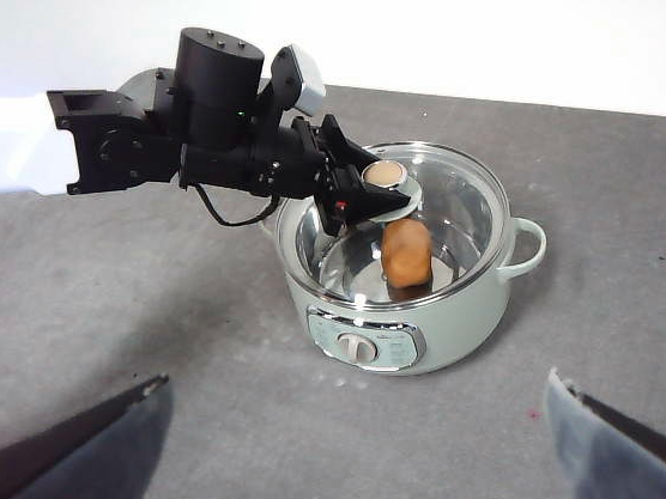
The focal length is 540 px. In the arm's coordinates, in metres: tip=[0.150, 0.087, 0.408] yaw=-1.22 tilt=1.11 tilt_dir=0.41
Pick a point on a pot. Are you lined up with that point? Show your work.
Pot: pixel (458, 324)
Going straight down, the gripper lands: below the image
Offset right in the image ≈ 0.051 m
Offset up in the image ≈ 0.247 m
Image right, in the arm's axes = (cos(yaw), sin(yaw)) = (cos(-1.22), sin(-1.22)) = (0.344, -0.939)
Image up, in the arm's axes = (-sin(yaw), cos(yaw)) = (0.939, 0.344)
Move = offset right * image right + offset up * image up = 0.051 * (0.344, -0.939) + 0.247 * (0.939, 0.344) = (0.249, 0.037) m
Goal = tip + move = (0.150, 0.087) + (0.249, 0.037) = (0.399, 0.124) m
Distance to move = sqrt(0.249^2 + 0.037^2) = 0.252 m
Lined up (within 0.02 m)? 0.252 >= 0.02, so no
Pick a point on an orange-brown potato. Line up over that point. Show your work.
Orange-brown potato: pixel (406, 255)
Going straight down, the gripper lands: below the image
Offset right in the image ≈ 0.006 m
Offset up in the image ≈ 0.331 m
Image right, in the arm's axes = (cos(yaw), sin(yaw)) = (cos(-1.22), sin(-1.22)) = (0.344, -0.939)
Image up, in the arm's axes = (-sin(yaw), cos(yaw)) = (0.939, 0.344)
Move = offset right * image right + offset up * image up = 0.006 * (0.344, -0.939) + 0.331 * (0.939, 0.344) = (0.313, 0.108) m
Goal = tip + move = (0.150, 0.087) + (0.313, 0.108) = (0.463, 0.195) m
Distance to move = sqrt(0.313^2 + 0.108^2) = 0.331 m
Lined up before moving (within 0.02 m)? 0.331 >= 0.02, so no
